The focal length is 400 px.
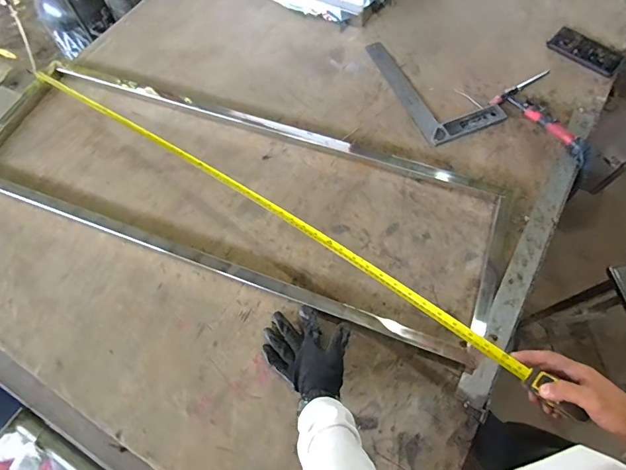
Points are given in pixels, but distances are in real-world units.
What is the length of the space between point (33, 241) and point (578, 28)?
1.38 meters

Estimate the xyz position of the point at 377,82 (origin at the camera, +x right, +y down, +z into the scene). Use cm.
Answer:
(15.7, -37.0, 96.6)

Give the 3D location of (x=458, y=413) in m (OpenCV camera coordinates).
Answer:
(0.239, 0.293, 0.654)

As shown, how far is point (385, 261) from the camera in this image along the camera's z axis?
2.543ft

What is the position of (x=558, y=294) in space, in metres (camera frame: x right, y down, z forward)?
(0.935, 0.228, 1.517)

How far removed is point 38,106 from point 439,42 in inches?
40.17

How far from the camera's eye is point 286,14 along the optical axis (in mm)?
1089

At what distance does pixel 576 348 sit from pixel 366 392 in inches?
44.07

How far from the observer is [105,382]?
69.0 centimetres

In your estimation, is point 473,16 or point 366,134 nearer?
point 366,134

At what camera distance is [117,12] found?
1.26 meters

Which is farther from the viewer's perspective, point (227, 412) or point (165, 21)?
point (165, 21)

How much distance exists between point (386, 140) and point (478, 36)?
41.7 cm

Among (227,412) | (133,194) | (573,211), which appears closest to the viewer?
(227,412)

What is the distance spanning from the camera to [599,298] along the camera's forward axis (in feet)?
4.15

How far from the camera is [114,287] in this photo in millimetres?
766

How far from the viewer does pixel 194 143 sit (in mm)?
900

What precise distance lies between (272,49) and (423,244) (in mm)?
643

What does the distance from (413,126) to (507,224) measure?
296mm

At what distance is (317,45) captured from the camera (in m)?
1.03

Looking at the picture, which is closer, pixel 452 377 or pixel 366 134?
pixel 452 377

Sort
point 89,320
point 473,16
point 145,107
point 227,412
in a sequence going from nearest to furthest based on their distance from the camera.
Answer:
point 227,412, point 89,320, point 145,107, point 473,16

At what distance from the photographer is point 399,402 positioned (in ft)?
2.18
